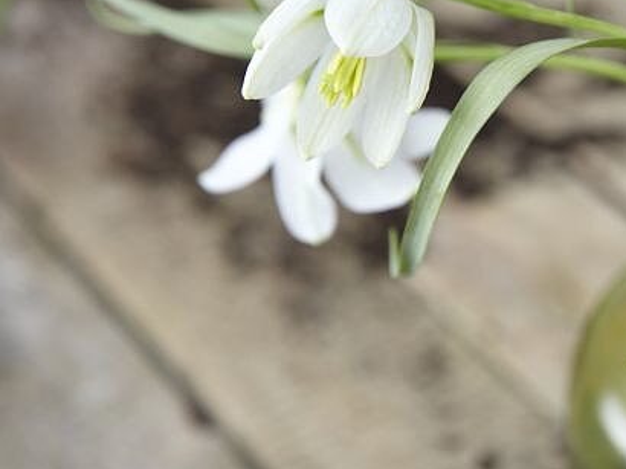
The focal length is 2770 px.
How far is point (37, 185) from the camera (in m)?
0.972
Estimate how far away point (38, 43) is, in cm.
104.5
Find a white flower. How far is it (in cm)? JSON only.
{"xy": [322, 170], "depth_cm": 65.3}
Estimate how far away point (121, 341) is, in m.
0.897
